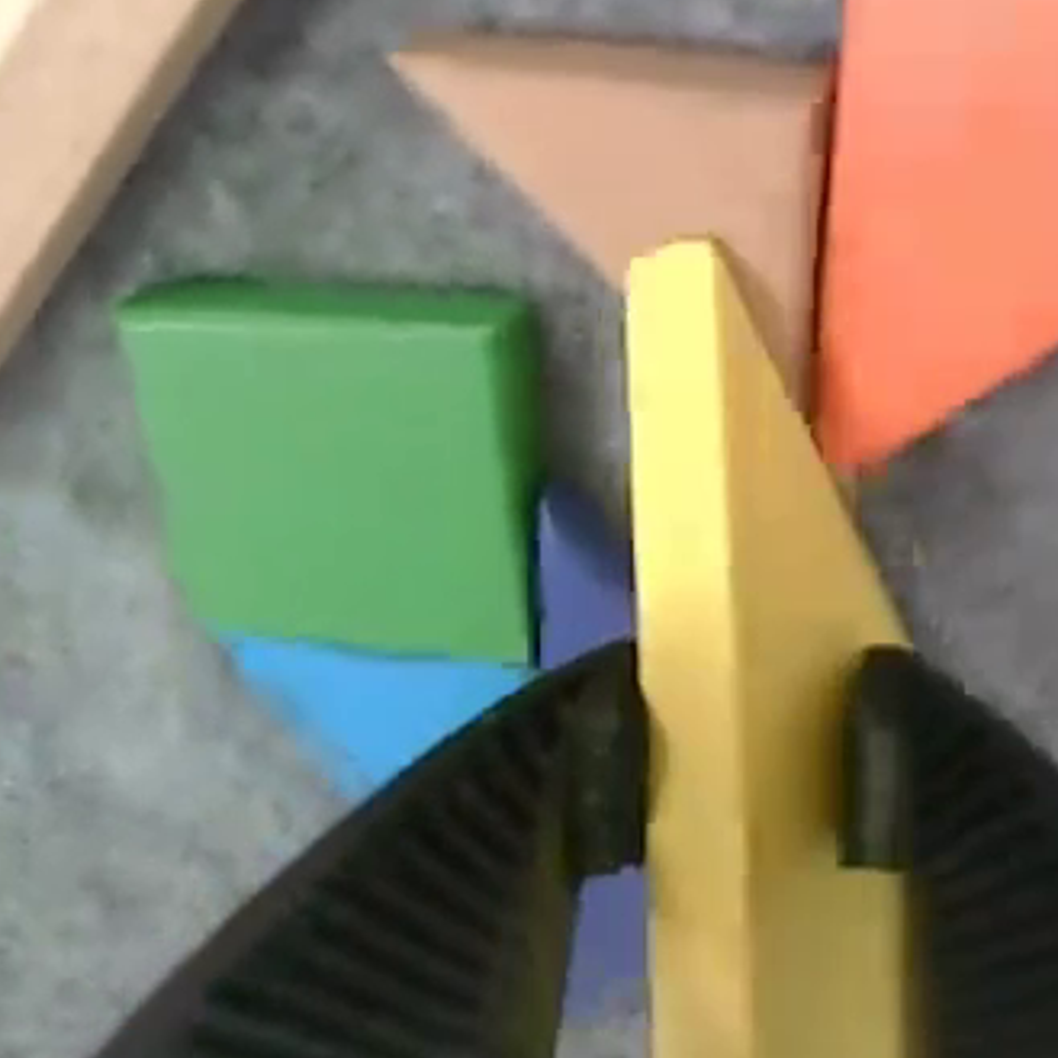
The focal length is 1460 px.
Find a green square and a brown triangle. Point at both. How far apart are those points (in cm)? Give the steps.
Green square: pixel (345, 467), depth: about 14.0 cm
Brown triangle: pixel (667, 143), depth: about 12.1 cm
Offset across the image: about 4.2 cm
Depth offset = 14.0 - 12.1 = 1.9 cm
Straight-line distance = sqrt(offset across the image^2 + depth offset^2) = sqrt(4.2^2 + 1.9^2) = 4.6 cm
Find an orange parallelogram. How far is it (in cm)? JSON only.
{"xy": [1033, 49], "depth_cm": 11.3}
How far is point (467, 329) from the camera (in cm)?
13.2
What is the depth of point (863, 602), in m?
0.139
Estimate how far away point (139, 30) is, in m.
0.119
